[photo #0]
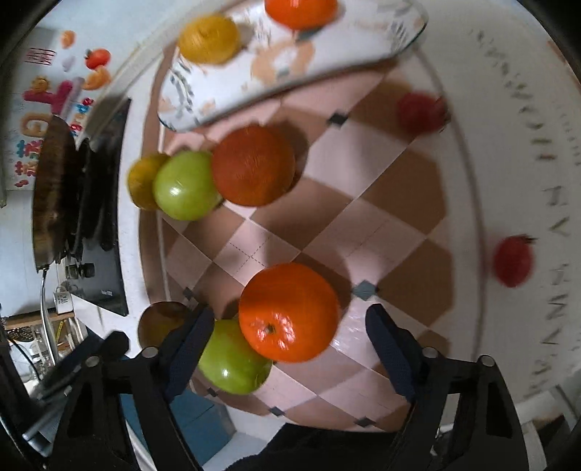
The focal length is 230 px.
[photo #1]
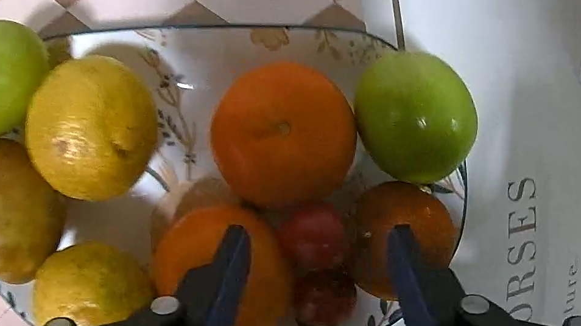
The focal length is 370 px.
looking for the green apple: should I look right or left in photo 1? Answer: right
